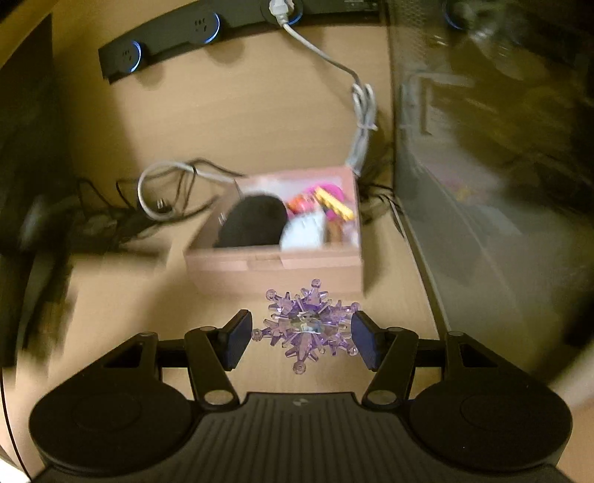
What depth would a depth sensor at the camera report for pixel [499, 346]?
Pixel [499, 346] sits about 131 millimeters away.
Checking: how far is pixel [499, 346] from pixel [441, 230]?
128 millimeters
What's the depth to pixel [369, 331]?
Estimated at 104 millimeters.
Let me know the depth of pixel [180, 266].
The depth is 392 millimeters.
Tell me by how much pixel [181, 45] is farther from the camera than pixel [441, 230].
Estimated 99 millimeters.
